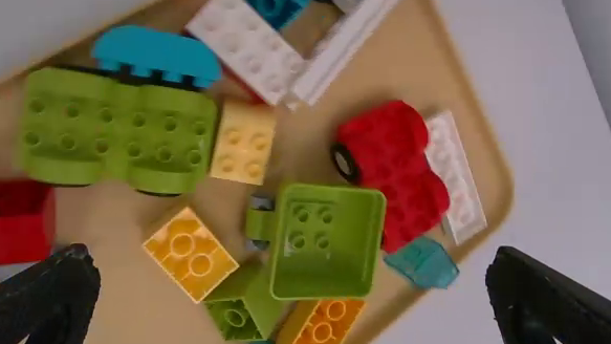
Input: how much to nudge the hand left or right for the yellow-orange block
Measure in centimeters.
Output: Left: 5.7 cm.
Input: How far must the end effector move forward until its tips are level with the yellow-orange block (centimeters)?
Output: Approximately 10.7 cm.
